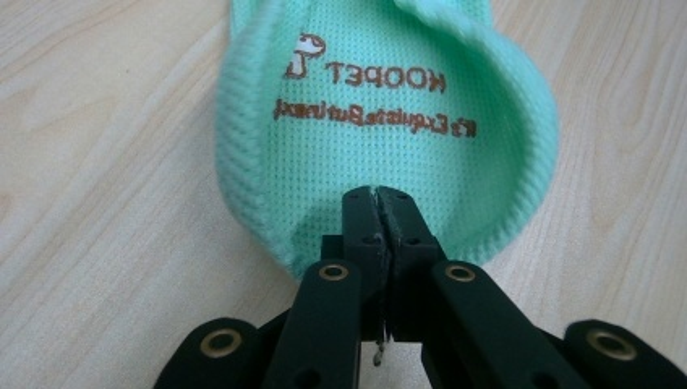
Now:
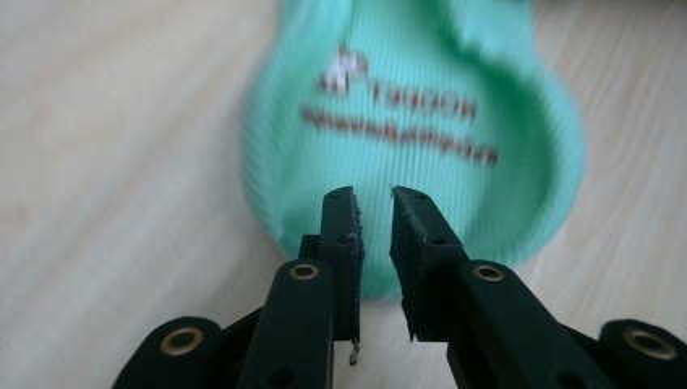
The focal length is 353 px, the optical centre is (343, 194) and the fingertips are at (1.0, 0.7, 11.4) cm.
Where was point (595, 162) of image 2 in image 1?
[614, 144]
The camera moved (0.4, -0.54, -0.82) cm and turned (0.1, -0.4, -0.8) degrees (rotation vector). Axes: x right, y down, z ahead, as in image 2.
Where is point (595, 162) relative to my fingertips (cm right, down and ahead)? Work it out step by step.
Match in image 1: (614, 144)
Lens distortion: small
Without the rotation = (614, 144) rotated by (-0.1, 0.4, 0.8) degrees = (619, 148)
Parallax in x = 619 − 595 = 24 px
Pixels from centre = 619 − 343 = 276 px
Depth = (focal length × move right − pixels from centre × move ahead) / parallax = (353 × 0.4 − 276 × (-0.82)) / 24 = (141.2 − (-226.32)) / 24 = 367.52 / 24 = 15.3 cm
Right of the camera = (x − centre x) × depth / focal length = (595 − 343) × 15.3 / 353 = 10.9 cm
Down from the camera = (y − centre y) × depth / focal length = (162 − 194) × 15.3 / 353 = -1.4 cm
Offset = (right, down, depth) − fingertips = (10.9, -1.4, 15.3) − (1.0, 0.7, 11.4) = (9.9, -2.1, 3.9) cm
If I closed now, would that point be between the fingertips? no
